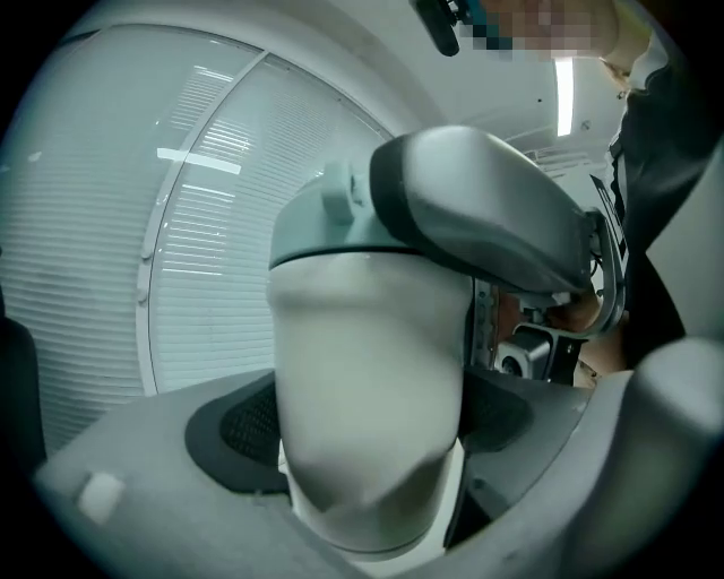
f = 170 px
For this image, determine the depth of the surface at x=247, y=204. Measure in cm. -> The surface at x=247, y=204 sits 41.6 centimetres from the camera.
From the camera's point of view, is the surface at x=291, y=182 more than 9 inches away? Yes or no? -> Yes
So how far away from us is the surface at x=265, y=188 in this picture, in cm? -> The estimated depth of the surface at x=265, y=188 from the camera is 45.5 centimetres.
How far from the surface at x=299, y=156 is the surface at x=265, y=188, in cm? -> The surface at x=265, y=188 and the surface at x=299, y=156 sit about 22.0 centimetres from each other.
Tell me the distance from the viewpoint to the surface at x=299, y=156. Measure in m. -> From the lens, the surface at x=299, y=156 is about 0.544 metres away.
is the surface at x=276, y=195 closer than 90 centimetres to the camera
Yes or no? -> Yes
